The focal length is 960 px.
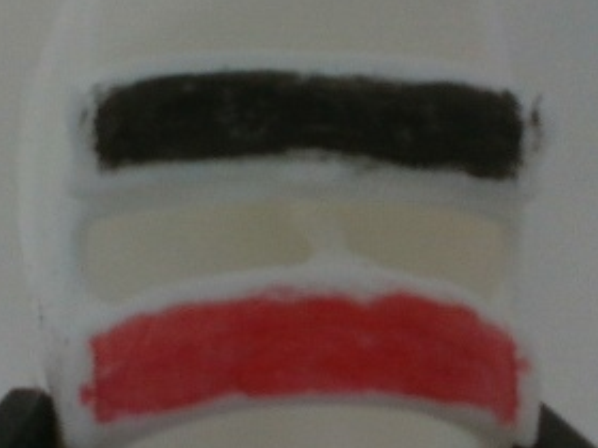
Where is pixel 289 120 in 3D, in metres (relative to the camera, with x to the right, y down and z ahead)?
(-0.001, -0.011, 0.104)

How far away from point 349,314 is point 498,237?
0.344 ft

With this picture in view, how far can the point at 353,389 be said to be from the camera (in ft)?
0.302

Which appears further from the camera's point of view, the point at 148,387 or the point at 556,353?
the point at 556,353

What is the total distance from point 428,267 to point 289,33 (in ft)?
0.199

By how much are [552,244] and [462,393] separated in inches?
4.07

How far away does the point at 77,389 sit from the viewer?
0.099 metres

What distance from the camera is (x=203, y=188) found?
0.105 metres

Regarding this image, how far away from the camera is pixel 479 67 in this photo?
185 mm

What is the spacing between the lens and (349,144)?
103 millimetres

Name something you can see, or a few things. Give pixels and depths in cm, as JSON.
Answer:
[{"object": "white shoe", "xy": [276, 99], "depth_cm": 10.5}]

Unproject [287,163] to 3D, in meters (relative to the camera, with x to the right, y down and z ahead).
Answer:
(-0.001, -0.006, 0.103)

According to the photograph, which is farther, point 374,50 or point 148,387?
point 374,50

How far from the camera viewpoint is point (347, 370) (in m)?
0.093

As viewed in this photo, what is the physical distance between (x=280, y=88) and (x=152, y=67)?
0.062 feet

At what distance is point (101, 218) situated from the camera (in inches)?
4.55

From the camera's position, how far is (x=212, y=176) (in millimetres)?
104

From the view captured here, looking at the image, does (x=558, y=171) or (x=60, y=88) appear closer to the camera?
(x=60, y=88)
